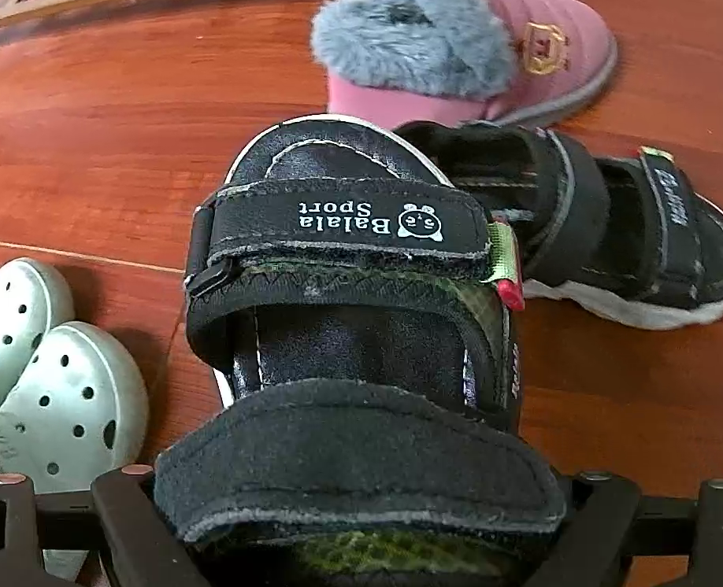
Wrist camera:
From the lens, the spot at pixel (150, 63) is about 43.2 centimeters away.
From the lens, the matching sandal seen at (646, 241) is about 23.2 centimeters away.
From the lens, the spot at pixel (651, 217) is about 23.2 centimeters away.
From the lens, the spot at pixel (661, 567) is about 20.5 centimeters away.
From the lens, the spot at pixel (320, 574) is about 7.1 centimeters away.
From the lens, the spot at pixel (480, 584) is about 7.1 centimeters away.
